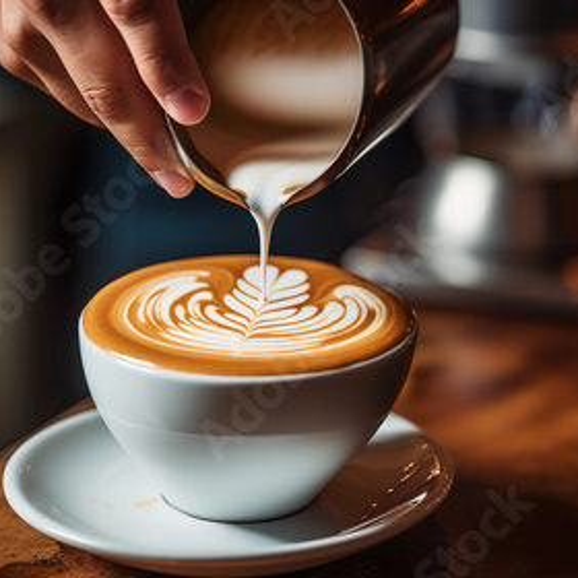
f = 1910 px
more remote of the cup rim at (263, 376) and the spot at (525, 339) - the spot at (525, 339)
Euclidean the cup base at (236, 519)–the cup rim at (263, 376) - 2.5 inches
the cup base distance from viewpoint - 24.6 inches
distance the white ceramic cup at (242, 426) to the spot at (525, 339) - 9.7 inches
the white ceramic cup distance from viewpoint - 23.3 inches
